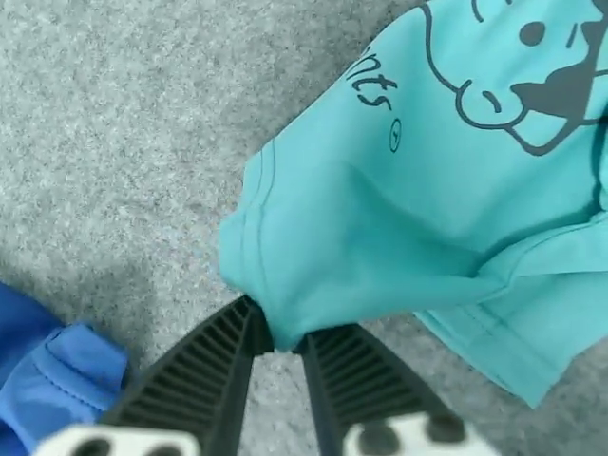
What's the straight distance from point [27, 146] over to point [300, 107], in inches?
6

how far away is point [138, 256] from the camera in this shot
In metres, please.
0.23

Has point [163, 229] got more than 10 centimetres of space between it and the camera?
yes

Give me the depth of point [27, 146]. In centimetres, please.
24

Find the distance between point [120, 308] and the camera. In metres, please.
0.23

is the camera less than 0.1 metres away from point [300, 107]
no

